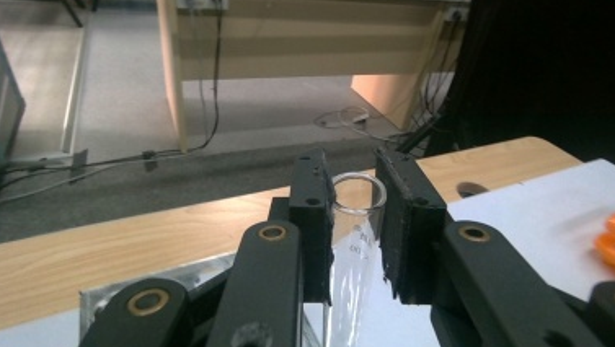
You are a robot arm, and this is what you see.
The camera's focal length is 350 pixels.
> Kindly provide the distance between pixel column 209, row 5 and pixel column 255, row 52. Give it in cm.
25.3cm
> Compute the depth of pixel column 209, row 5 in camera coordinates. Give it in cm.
123.2cm
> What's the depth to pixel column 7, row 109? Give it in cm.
138.9cm
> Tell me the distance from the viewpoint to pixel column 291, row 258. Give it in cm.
6.6cm
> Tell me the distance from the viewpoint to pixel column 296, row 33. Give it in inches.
57.0in
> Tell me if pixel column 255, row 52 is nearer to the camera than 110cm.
Nope
